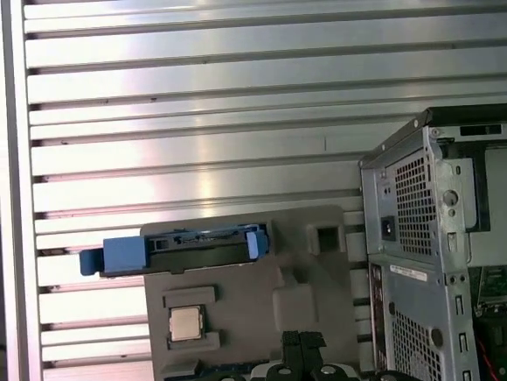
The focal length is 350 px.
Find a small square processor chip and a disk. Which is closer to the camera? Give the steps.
Small square processor chip: pixel (186, 323), depth ≈ 35.6 cm
Disk: pixel (184, 247), depth ≈ 22.2 cm
Depths: 22.2 < 35.6
Closer to the camera: disk
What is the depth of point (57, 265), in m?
0.373
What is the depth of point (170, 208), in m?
0.378
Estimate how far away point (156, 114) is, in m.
0.383
